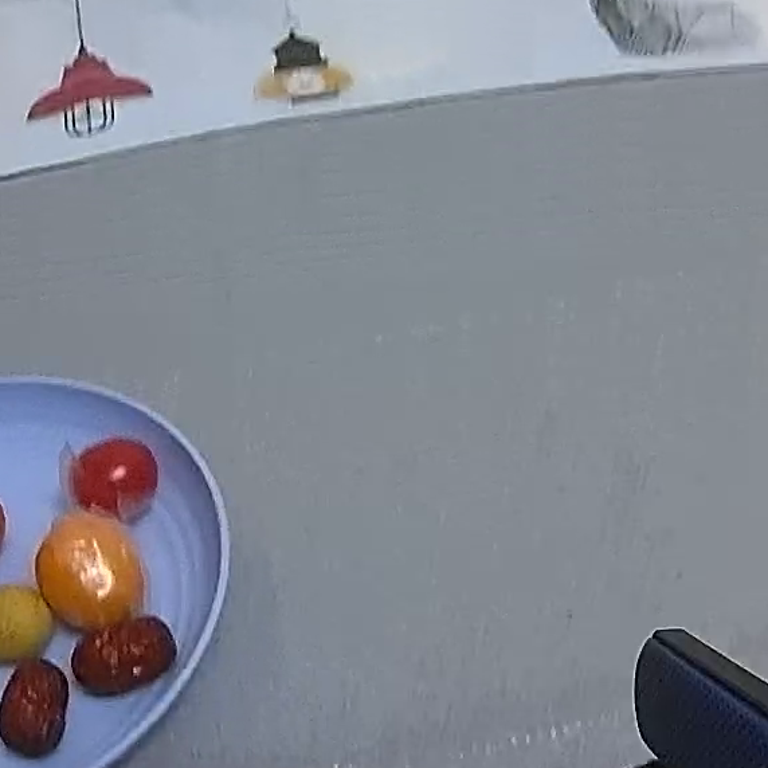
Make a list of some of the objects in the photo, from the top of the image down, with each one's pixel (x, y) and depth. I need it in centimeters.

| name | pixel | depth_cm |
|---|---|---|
| red wrapped candy | [117, 477] | 34.6 |
| orange fruit | [90, 572] | 30.9 |
| dark red date | [122, 657] | 29.7 |

